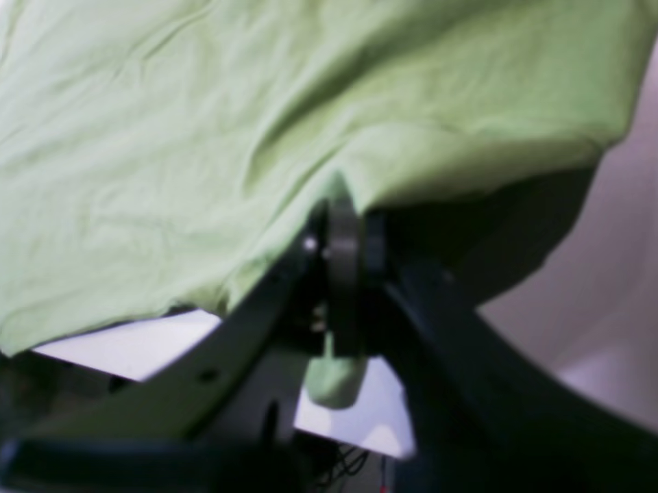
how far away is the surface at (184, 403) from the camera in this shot 55mm
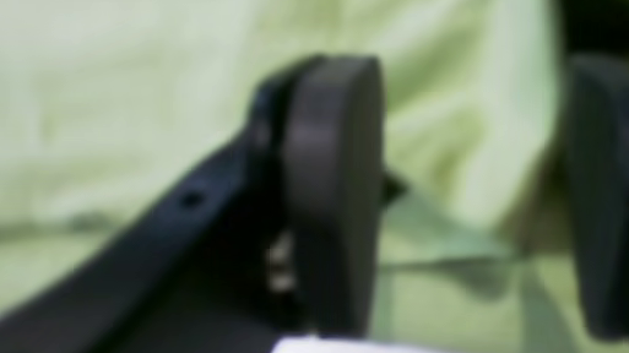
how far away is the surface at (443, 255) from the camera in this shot 187mm
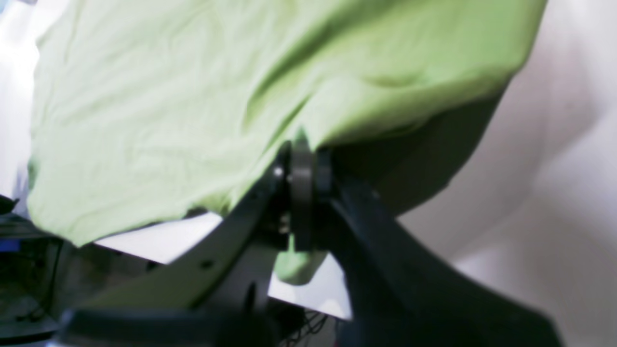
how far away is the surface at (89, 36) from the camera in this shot 338mm
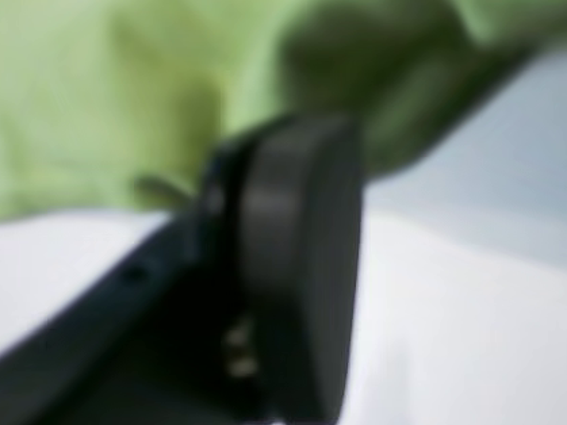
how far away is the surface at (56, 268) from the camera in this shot 236mm
